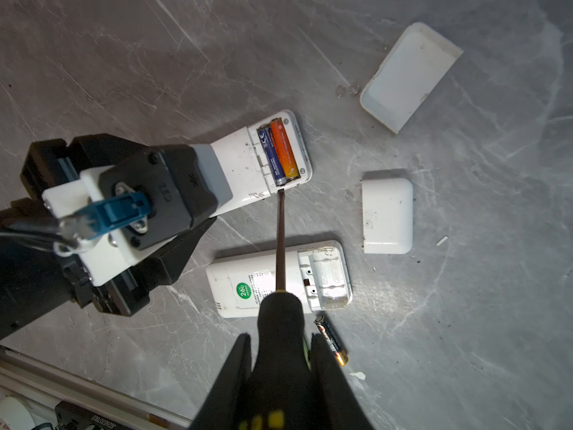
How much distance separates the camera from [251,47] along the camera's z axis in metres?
0.189

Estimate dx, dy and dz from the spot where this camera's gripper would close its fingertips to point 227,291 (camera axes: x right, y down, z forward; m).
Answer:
(-0.052, 0.019, 0.130)

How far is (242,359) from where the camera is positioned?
0.257 ft

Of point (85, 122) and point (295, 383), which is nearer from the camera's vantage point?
point (295, 383)

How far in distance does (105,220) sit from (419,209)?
0.189m

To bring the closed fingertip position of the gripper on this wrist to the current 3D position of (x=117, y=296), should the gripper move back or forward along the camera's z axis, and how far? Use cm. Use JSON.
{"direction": "forward", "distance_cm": 4.3}

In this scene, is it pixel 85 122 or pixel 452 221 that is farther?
pixel 85 122

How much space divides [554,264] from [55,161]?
310mm

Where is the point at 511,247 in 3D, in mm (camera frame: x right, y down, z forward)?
(154, 21, 170)

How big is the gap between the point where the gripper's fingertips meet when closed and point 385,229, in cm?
11.9

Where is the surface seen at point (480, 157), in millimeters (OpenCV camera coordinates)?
(130, -36, 164)

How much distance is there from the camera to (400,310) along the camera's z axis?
0.202m

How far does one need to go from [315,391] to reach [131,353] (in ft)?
1.120

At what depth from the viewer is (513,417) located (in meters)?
0.195

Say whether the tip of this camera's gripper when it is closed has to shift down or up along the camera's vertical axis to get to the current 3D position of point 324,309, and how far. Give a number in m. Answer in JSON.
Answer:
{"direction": "down", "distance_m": 0.027}

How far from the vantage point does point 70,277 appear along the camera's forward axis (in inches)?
5.00

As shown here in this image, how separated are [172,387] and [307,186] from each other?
0.961ft

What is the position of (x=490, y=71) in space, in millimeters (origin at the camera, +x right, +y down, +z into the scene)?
(128, -85, 153)

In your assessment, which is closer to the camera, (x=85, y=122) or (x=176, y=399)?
(x=85, y=122)

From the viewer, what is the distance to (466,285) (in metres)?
0.184

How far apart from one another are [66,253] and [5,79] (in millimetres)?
341

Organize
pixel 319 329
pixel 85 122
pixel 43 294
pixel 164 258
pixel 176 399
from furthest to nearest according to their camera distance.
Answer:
pixel 176 399 > pixel 85 122 > pixel 319 329 > pixel 164 258 > pixel 43 294

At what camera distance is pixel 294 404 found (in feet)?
0.211

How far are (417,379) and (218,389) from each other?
0.690ft

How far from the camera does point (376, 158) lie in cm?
18.2

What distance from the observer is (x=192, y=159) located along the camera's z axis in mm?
98

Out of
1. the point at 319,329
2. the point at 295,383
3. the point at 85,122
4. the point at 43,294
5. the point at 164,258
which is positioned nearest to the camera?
the point at 295,383
